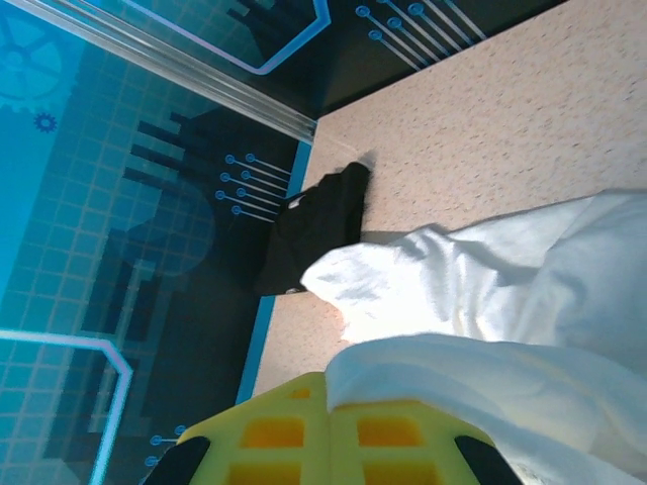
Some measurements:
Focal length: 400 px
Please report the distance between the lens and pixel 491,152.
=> 16.9 inches
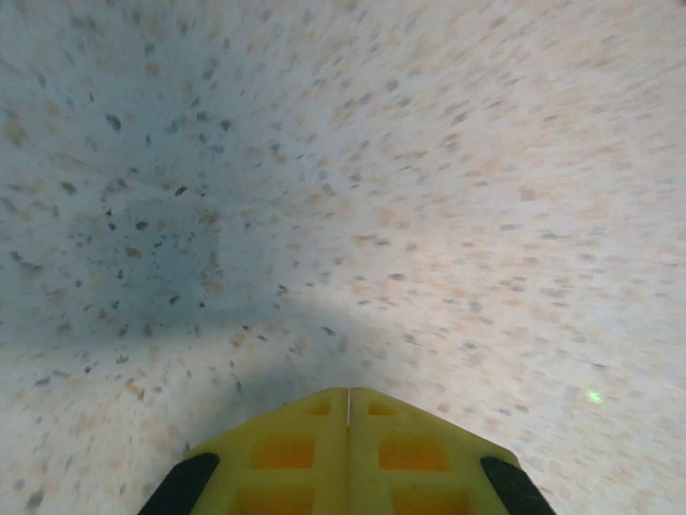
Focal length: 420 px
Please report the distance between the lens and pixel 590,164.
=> 6.4 inches
